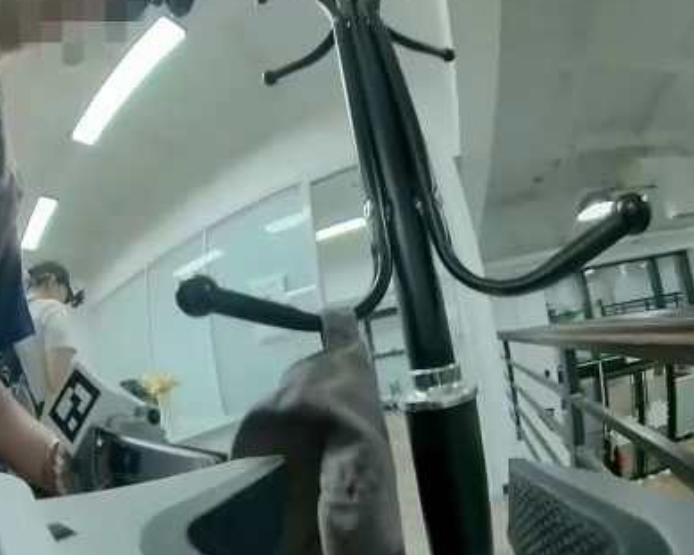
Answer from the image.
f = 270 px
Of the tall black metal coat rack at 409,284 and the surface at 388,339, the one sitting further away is the surface at 388,339.
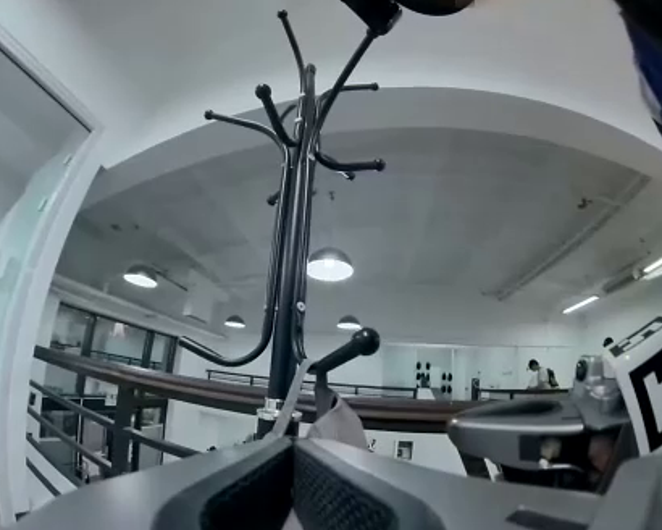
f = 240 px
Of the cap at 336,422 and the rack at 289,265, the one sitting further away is the rack.
